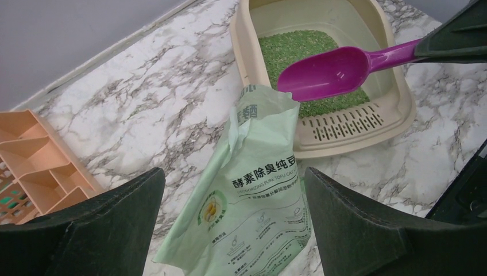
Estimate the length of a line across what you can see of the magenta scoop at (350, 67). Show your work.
True size ~ 5.5 cm
Edge pixels: (344, 47), (356, 88)
Size in pixels = sqrt((356 - 344)**2 + (88 - 47)**2) = 43 px
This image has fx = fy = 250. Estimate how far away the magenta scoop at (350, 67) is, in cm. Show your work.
Depth = focal length * true size / size in pixels = 250 * 5.5 / 43 = 32.0 cm
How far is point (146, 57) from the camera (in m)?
0.589
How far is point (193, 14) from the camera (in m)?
0.639
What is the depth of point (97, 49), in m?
0.596
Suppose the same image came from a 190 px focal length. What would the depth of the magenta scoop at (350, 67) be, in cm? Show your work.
Depth = focal length * true size / size in pixels = 190 * 5.5 / 43 = 24.3 cm
